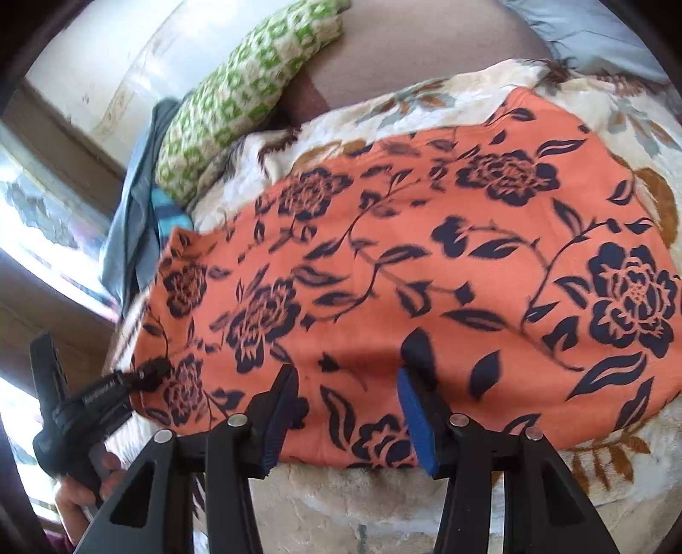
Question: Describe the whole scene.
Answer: An orange cloth with a dark floral and leaf print is spread over a cream, leaf-patterned blanket. Behind it are a green and white patterned cushion, a brownish one and some blue-grey fabric. Two dark gripper fingers reach in from the bottom, and a hand holds a black device at the lower left.

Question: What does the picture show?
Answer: A gripper is held over an orange floral cloth lying on a cream patterned blanket, with cushions behind it.

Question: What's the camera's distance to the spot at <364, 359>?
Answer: Approximately 13.3 cm

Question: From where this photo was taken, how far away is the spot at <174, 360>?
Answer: Approximately 22.5 cm

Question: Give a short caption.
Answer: Orange floral cloth on a bed

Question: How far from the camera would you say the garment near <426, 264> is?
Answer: Approximately 14.7 cm

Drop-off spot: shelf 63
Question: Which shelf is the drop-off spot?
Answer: The drop-off spot is shelf 63.

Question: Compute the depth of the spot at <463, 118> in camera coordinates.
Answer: Approximately 22.5 cm

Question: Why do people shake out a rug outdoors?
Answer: It gets rid of dust and crumbs without making a mess inside.

